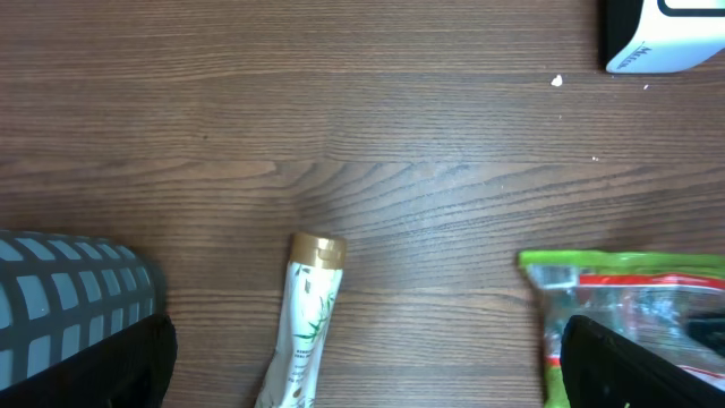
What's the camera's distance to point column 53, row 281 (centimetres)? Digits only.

20

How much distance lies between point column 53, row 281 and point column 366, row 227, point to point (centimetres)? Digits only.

23

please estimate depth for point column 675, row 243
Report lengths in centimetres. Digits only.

36

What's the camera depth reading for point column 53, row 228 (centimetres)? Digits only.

34

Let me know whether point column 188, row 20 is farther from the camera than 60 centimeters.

nope

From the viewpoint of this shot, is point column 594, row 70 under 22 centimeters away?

nope

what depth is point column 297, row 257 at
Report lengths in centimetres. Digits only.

31

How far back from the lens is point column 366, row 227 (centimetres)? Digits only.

35

